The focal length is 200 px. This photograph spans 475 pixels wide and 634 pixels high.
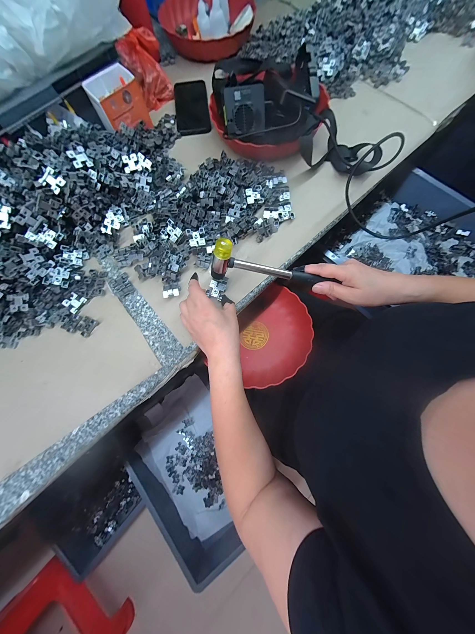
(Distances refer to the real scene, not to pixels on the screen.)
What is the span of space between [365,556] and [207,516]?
1030 mm

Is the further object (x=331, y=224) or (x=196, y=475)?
(x=196, y=475)

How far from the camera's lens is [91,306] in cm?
36.8

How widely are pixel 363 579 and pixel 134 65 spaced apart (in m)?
0.845

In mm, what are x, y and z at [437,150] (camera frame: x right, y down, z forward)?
(605, -500, 605)

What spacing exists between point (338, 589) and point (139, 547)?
157.5 centimetres

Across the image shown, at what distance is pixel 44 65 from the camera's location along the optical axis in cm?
34.5

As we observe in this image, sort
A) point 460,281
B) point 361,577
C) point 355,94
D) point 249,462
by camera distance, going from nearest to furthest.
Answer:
point 361,577 < point 249,462 < point 460,281 < point 355,94

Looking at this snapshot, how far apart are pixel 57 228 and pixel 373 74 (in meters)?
0.819

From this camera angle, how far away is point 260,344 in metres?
0.474

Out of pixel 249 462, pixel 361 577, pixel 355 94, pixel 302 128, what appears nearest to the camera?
pixel 361 577

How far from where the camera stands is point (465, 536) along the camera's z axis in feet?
0.359

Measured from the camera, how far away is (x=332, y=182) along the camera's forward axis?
1.416 ft

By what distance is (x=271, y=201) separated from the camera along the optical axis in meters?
0.397

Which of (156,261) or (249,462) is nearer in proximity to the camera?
(249,462)

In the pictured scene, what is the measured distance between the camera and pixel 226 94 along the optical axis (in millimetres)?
376

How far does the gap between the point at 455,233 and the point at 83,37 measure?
102.5cm

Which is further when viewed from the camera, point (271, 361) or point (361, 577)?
point (271, 361)

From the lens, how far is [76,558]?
862mm

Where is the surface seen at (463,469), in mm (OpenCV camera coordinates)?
(142, 96, 126)

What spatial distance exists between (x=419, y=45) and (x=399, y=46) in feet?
0.366

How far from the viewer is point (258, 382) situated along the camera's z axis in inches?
16.95

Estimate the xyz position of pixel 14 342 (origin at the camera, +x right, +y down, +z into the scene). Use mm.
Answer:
(-393, 45, 353)
